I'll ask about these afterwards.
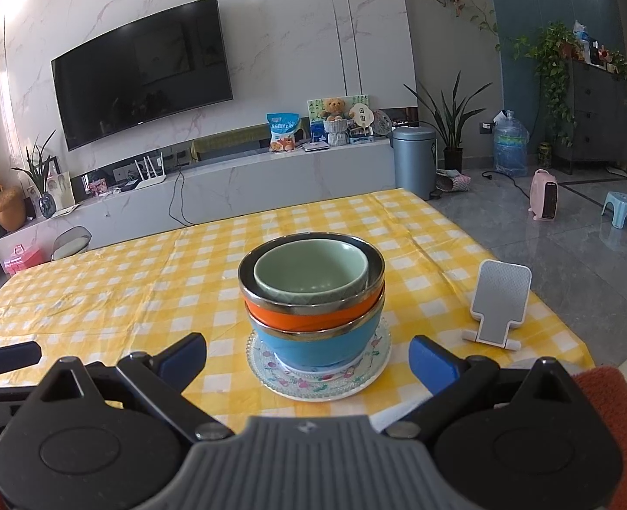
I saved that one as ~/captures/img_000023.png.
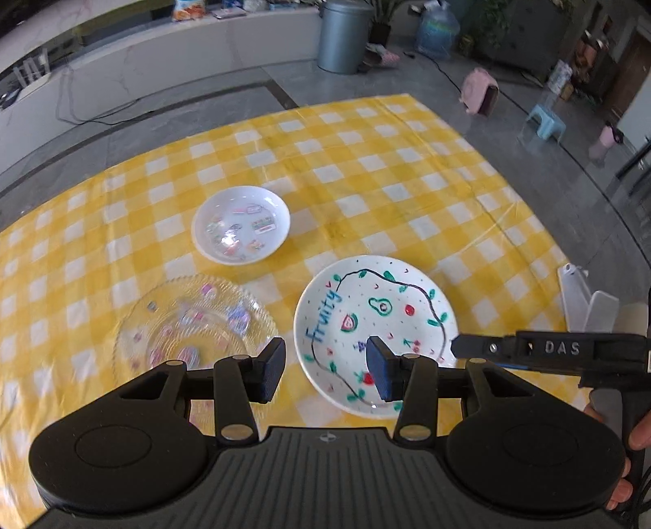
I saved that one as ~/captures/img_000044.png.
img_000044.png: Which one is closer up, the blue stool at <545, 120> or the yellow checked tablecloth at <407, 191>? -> The yellow checked tablecloth
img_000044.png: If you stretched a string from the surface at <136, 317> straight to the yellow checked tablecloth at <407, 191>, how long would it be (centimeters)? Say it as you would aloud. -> Thirty-three centimetres
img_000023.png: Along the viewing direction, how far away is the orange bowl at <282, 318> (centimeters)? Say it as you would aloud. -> Twenty-four centimetres
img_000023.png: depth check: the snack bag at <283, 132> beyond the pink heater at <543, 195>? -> Yes
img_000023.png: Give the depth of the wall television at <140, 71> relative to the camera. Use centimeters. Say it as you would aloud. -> One hundred fifty-six centimetres
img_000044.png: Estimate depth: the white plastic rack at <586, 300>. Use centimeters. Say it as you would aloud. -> Twenty-eight centimetres
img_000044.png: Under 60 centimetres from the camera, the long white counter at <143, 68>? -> No
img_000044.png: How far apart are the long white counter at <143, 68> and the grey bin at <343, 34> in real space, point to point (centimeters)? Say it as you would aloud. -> Ninety-six centimetres
